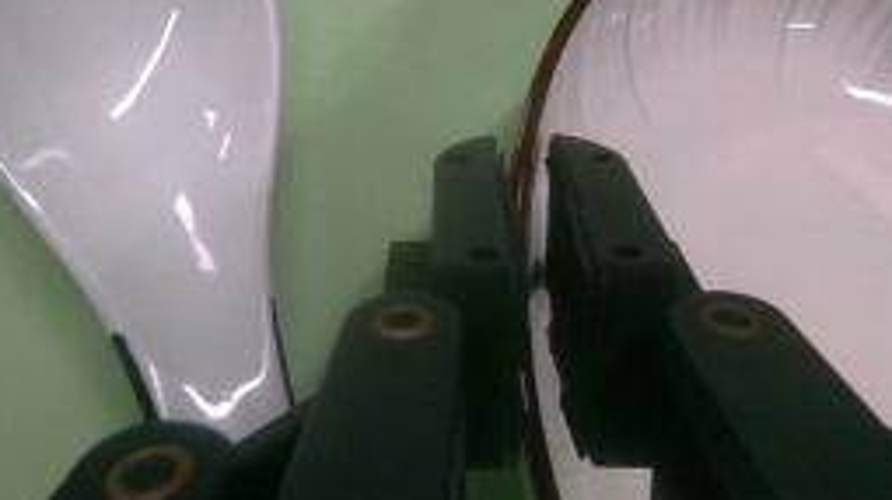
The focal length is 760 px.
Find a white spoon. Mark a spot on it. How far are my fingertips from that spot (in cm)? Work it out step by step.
Where the fingertips would meet: at (516, 204), depth: about 11.4 cm
White spoon: at (110, 64), depth: about 10.0 cm
Forward = object depth - fingertip depth = 10.0 - 11.4 = -1.4 cm
Right of the fingertips: about -5.5 cm
Down from the fingertips: about -1.9 cm
Distance = sqrt(forward^2 + right^2 + down^2) = sqrt((-1.4)^2 + (-5.5)^2 + (-1.9)^2) = 6.0 cm
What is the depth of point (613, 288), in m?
0.072
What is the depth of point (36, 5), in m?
0.097
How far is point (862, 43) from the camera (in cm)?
17.2
